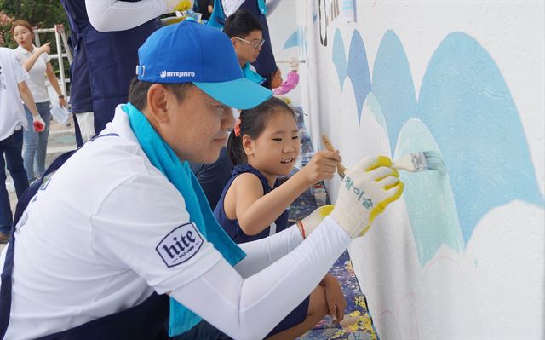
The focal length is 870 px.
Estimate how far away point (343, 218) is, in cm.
152.2
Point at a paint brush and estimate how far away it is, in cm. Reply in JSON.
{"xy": [420, 162], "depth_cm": 147.4}
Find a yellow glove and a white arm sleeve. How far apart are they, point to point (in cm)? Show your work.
Yellow glove: pixel (366, 194), depth ≈ 151.7 cm
White arm sleeve: pixel (267, 250), depth ≈ 195.8 cm
Gap across the image ≈ 22.3 cm
Depth gap = 195.8 - 151.7 = 44.1 cm
Straight-line distance = √(gap across the image² + depth gap²) = √(22.3² + 44.1²) = 49.4 cm
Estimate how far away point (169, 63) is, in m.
1.522
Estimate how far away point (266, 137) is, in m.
2.251
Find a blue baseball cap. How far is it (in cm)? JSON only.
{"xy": [197, 63], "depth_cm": 152.4}
